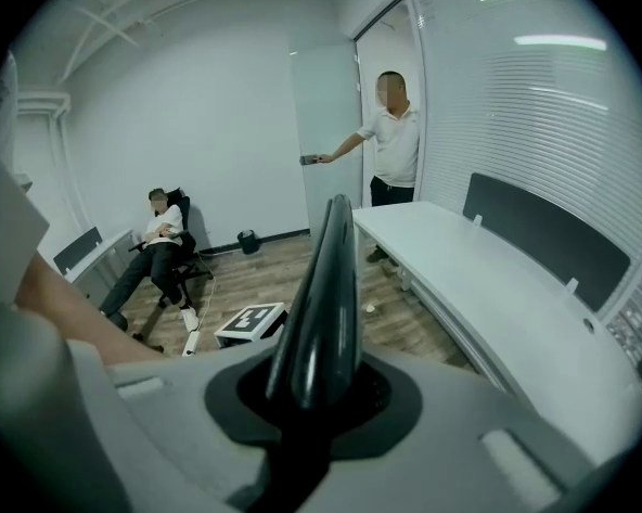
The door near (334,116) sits 1410mm from the camera.
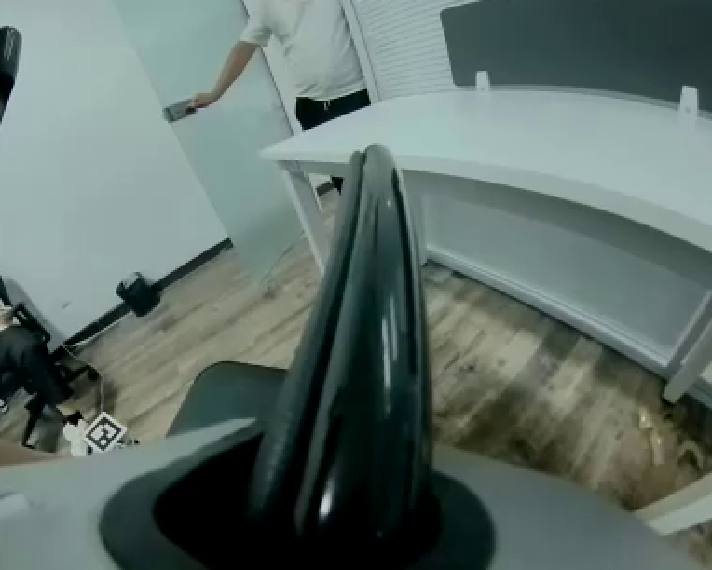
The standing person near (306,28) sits 875mm from the camera.
